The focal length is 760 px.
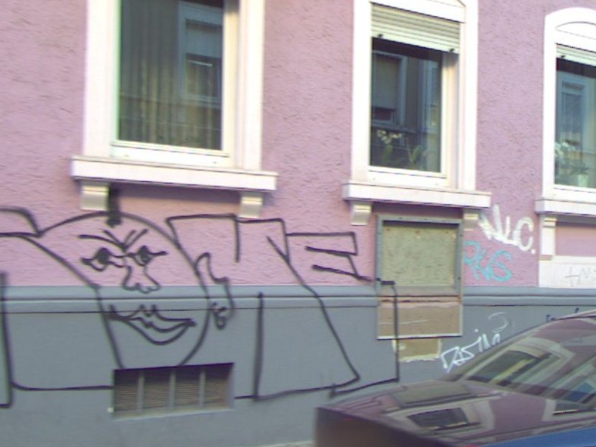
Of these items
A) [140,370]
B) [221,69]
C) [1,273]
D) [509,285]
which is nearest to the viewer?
[1,273]

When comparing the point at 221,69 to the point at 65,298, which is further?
the point at 221,69

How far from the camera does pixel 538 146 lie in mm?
7234

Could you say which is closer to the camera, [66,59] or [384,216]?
[66,59]

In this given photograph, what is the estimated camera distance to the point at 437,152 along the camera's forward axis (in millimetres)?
6961

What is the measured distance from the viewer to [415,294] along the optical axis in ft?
21.3

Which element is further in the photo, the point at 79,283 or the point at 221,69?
the point at 221,69

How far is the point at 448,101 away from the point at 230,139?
2189 millimetres

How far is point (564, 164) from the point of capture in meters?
8.20

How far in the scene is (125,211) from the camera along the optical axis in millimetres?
5561

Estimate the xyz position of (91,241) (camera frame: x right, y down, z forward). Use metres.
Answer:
(-1.41, 0.13, 5.47)

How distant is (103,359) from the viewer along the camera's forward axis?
212 inches

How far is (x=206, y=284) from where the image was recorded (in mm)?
5807

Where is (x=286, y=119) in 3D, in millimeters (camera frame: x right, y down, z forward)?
(-79, -788, 6098)

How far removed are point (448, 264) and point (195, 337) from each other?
7.89ft

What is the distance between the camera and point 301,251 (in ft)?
20.1

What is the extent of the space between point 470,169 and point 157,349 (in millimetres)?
3206

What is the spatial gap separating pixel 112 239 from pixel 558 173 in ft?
17.5

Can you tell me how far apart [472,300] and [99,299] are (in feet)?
10.5

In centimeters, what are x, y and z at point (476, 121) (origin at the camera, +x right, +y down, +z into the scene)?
(165, -90, 689)

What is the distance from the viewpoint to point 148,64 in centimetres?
636

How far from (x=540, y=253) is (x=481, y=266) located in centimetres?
72

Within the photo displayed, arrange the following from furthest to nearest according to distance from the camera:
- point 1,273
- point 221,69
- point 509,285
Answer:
point 509,285 → point 221,69 → point 1,273
